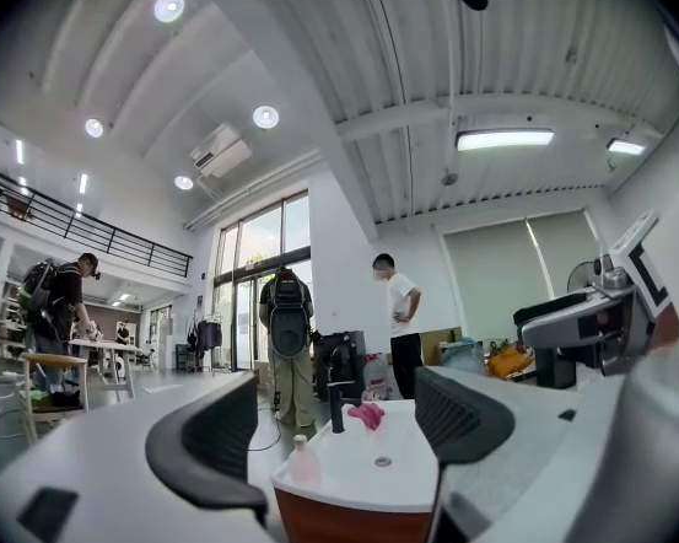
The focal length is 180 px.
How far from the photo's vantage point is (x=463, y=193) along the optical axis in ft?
8.478

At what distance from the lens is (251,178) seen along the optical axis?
194.48 inches

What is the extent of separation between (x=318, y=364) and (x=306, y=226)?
3237mm

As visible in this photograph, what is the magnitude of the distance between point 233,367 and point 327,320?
3010 millimetres

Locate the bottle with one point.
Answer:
[303, 461]

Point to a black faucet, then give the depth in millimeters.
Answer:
(334, 406), 549 millimeters

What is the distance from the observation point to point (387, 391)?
1.954 m

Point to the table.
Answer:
[366, 484]

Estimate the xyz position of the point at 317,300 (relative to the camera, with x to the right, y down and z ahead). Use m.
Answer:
(-0.412, 0.535, 3.393)

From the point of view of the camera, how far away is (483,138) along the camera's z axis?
4.142ft

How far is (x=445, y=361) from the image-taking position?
6.288ft

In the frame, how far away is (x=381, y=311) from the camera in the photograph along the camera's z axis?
2.927 m

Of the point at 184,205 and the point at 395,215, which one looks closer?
the point at 395,215

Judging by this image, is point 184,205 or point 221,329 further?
point 184,205

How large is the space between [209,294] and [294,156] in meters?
4.607

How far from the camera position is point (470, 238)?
2.861 metres

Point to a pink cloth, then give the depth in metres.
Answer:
(368, 417), 0.625 metres

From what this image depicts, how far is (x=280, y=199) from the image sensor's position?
497.6 centimetres

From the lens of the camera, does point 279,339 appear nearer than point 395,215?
Yes

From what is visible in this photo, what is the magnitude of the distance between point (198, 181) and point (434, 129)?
19.317 ft

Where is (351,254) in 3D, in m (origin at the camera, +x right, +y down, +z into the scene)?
(0.226, -0.308, 3.406)
